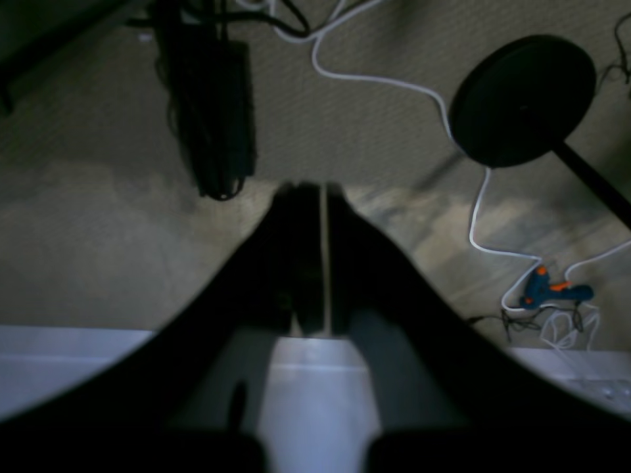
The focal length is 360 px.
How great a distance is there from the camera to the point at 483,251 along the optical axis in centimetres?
69.3

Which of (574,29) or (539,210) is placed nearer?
(574,29)

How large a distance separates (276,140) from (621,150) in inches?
20.80

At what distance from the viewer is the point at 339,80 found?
457 mm

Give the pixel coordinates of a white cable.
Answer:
(373, 79)

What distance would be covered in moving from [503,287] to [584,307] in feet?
0.756

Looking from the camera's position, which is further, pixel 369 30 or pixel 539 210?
pixel 539 210

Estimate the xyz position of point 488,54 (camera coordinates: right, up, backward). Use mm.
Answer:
(215, 227, -443)

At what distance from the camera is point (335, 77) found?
1.493 feet

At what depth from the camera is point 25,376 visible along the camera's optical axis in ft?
2.697

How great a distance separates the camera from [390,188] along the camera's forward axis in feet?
1.916

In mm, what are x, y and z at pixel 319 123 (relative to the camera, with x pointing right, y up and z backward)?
(6, 156, -497)

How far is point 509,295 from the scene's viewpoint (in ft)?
2.618

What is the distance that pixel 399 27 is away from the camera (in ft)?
1.370

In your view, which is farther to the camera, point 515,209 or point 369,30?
point 515,209

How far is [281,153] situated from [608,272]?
2.368 feet

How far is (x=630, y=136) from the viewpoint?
52.7cm

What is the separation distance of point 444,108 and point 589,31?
18.4cm
